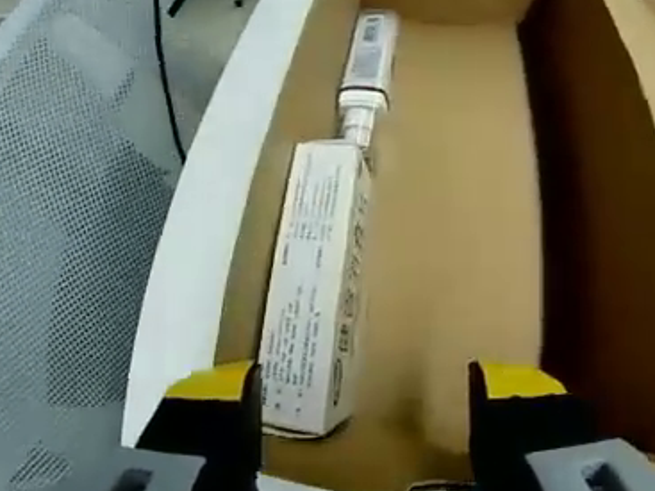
1. In the actual world, pixel [422, 304] is how far from pixel [347, 45] in centimetres? Return JSON.
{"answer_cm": 16.2}
2. How far off is pixel [422, 304] from whoever took this picture in centimetres? Return JSON.
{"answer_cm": 18.5}
3. Judging from the image, how far is pixel [514, 47] from pixel [654, 152] in centimetres? Return JSON.
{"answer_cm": 16.3}
4. Compare pixel [654, 152] with pixel [431, 229]: which one is closer to the camera? Return JSON.
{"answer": "pixel [654, 152]"}
